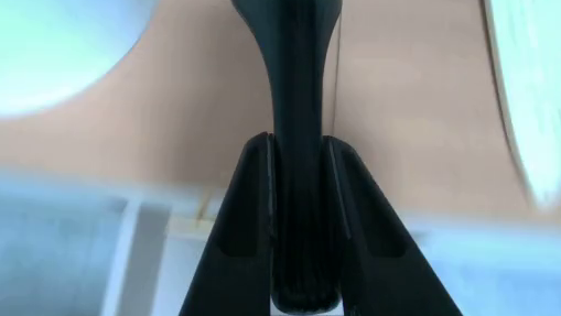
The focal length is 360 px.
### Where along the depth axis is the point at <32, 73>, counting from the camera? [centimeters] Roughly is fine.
19

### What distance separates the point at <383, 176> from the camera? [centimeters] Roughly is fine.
22

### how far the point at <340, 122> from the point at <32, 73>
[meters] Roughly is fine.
0.18

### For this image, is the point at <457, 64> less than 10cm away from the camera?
nope

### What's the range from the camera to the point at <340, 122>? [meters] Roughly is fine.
0.23

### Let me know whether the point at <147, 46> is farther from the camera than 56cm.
nope

